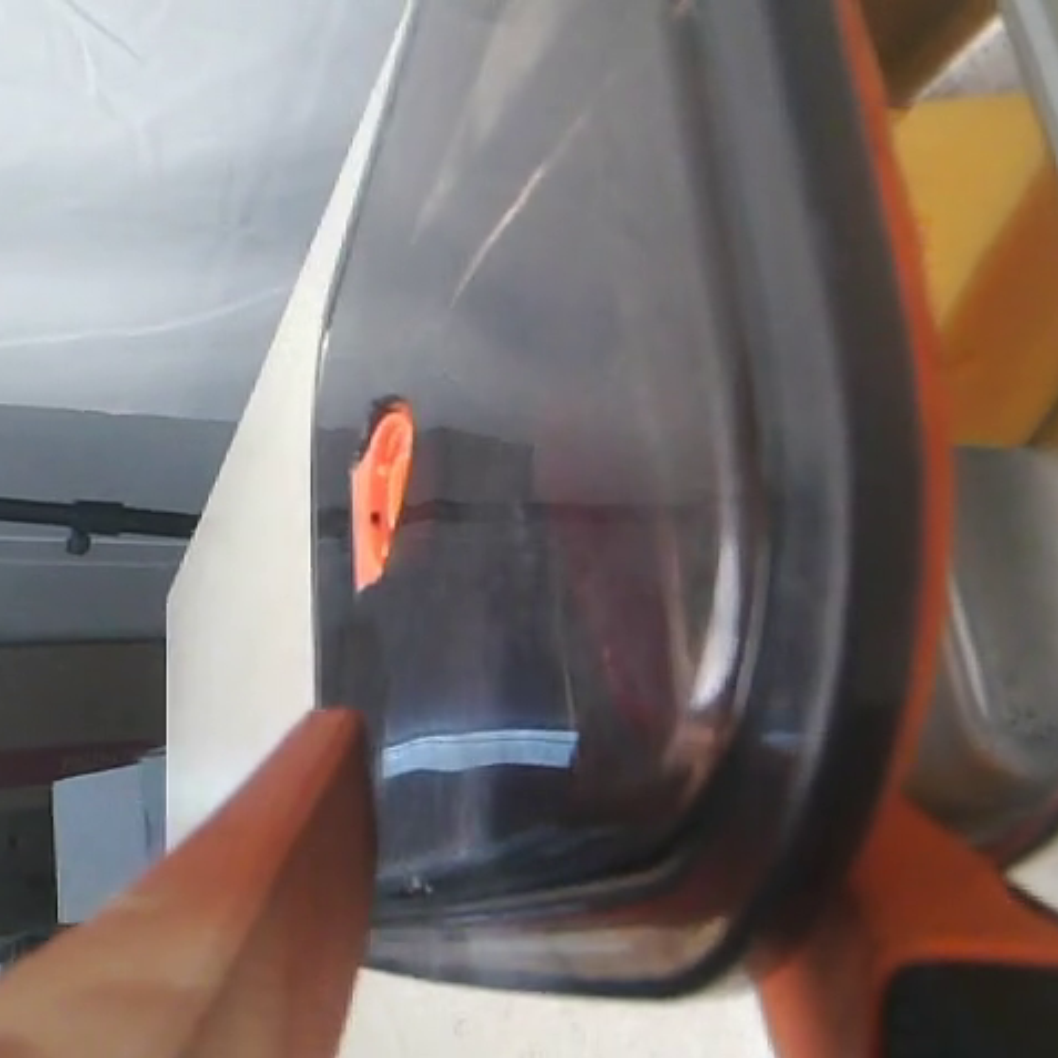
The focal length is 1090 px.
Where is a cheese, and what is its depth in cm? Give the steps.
Location: (1016, 300)
Opposite edges: (974, 97), (1038, 426)
Size in the image = √((1038 − 974)² + (426 − 97)²) = 335 px
Real size ≈ 5.1 cm
Depth = focal length × real size ÷ size in the image = 1090 × 5.1 ÷ 335 = 16.6 cm
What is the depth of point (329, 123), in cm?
62.8
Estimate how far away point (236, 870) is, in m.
0.08
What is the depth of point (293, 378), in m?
0.58
